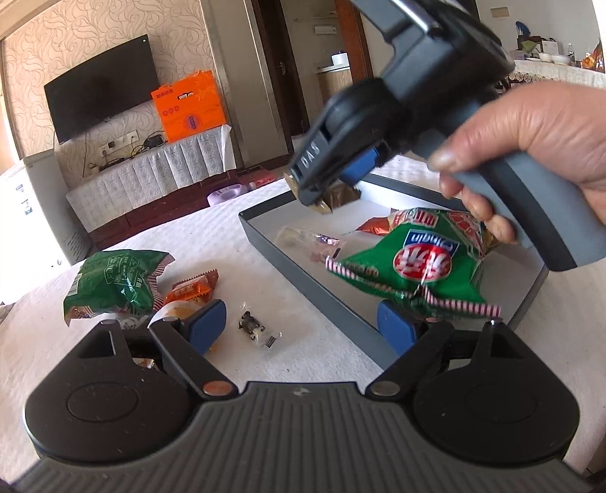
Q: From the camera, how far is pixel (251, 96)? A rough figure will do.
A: 2028 mm
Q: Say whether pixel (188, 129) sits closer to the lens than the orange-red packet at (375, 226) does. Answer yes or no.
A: no
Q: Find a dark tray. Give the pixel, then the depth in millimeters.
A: (303, 281), 233 mm
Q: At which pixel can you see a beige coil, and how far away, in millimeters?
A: I don't see any beige coil in this image.
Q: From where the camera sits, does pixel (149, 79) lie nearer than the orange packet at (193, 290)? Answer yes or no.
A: no
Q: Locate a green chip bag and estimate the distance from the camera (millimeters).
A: (417, 266), 154 mm
